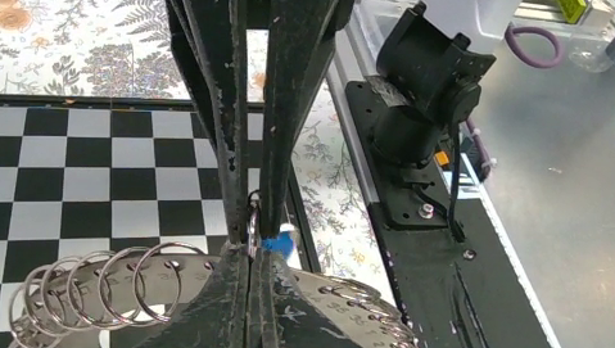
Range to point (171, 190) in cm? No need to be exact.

Close to 45 cm.

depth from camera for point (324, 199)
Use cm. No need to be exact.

That's 51 cm.

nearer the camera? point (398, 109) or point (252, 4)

Point (252, 4) is closer.

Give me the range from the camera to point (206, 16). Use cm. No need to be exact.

Its depth is about 13 cm.

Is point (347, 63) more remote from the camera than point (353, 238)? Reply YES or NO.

YES

